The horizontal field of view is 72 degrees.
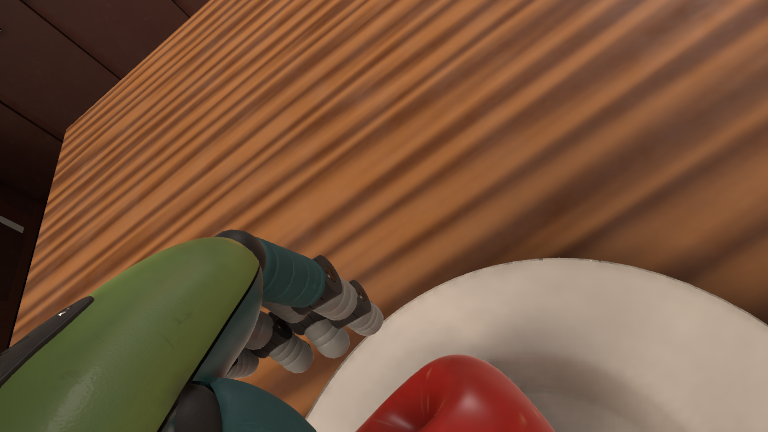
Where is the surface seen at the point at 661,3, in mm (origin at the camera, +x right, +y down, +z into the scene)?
(188, -144, 355)

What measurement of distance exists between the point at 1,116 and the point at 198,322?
129.46 inches

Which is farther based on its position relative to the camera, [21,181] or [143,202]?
[21,181]

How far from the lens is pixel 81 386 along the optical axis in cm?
7.8

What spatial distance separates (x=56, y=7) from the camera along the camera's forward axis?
247.7cm

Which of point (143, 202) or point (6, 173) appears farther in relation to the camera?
point (6, 173)

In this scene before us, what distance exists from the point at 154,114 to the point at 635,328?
2.422 feet

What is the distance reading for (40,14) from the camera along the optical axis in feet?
8.19

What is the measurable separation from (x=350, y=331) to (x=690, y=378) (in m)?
0.20

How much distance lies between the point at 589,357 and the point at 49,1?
2964 millimetres

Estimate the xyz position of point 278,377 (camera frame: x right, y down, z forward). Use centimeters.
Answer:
(-7.4, 11.3, 36.5)

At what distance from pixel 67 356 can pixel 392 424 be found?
16.6 cm

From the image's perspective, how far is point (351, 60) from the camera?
0.54m

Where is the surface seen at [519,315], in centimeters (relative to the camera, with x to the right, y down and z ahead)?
(7.0, 5.2, 27.2)

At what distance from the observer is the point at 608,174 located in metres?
0.31

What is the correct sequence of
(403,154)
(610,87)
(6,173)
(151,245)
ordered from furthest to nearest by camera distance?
(6,173) > (151,245) > (403,154) > (610,87)

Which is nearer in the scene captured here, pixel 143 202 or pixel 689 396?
pixel 689 396

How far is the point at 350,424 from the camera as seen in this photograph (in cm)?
29.2

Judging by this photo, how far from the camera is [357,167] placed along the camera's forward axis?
0.44 m

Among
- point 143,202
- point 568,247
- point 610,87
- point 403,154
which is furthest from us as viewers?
point 143,202

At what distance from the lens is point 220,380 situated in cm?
9.9

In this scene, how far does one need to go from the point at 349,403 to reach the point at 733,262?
20.9 cm

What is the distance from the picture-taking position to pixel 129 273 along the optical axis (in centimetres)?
11.5
